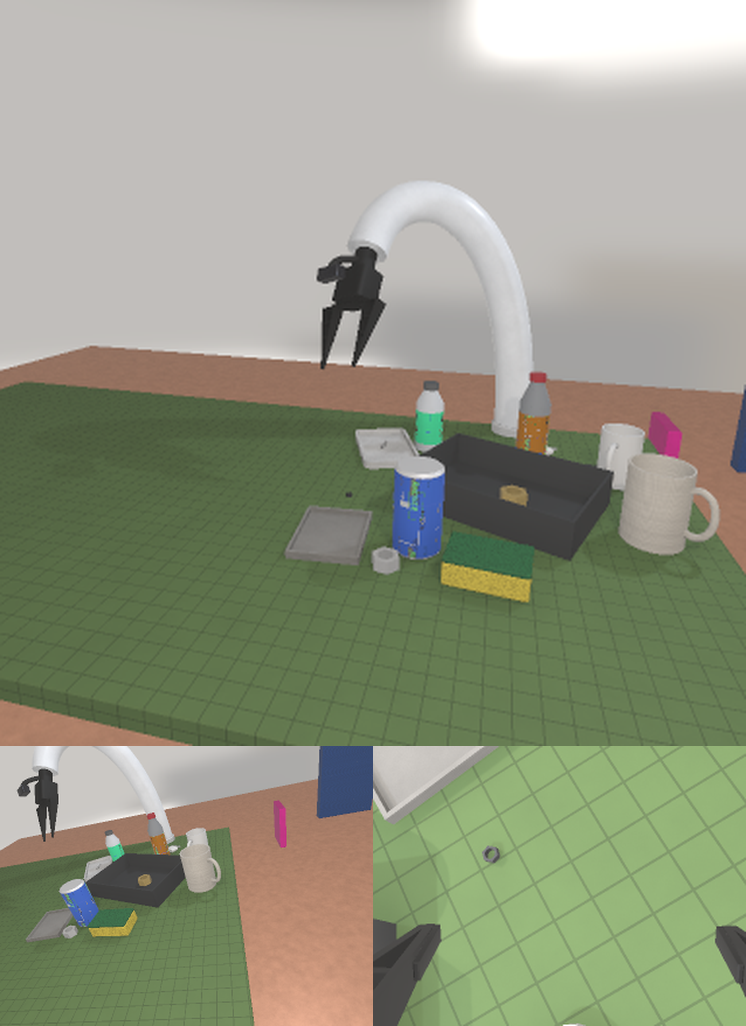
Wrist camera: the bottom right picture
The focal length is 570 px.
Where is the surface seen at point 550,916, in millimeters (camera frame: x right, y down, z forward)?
(-6, 18, 347)

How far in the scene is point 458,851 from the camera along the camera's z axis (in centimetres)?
37.2

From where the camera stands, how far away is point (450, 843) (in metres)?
0.38

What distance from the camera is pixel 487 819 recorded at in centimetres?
37.1

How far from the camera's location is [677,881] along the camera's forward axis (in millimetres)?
331

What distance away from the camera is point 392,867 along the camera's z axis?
0.38 m

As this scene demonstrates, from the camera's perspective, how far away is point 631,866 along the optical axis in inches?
13.38

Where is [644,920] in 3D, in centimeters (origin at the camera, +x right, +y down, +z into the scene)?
(4.9, 2.0, 33.2)

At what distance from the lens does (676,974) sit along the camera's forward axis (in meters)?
0.32

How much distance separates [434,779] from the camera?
37.5 centimetres

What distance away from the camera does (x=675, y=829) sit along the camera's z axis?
1.105 feet
